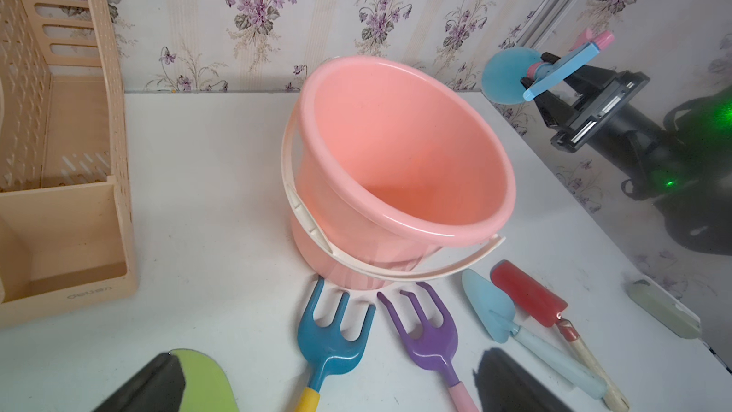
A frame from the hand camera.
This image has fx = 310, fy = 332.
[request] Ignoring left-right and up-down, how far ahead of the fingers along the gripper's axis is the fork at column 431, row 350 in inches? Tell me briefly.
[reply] Looks like 6.7 inches.
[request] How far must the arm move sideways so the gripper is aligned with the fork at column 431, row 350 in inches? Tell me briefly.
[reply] 4.4 inches right, roughly.
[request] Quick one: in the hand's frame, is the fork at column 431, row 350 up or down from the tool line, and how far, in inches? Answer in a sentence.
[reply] The TCP, moving up or down in the gripper frame to center on the fork at column 431, row 350, needs to go 8.6 inches down.
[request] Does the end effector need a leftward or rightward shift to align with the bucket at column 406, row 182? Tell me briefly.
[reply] Right, judging by the image.
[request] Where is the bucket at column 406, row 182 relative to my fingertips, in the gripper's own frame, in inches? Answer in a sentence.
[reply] You'd move 4.0 inches right, 3.7 inches down and 12.5 inches forward.
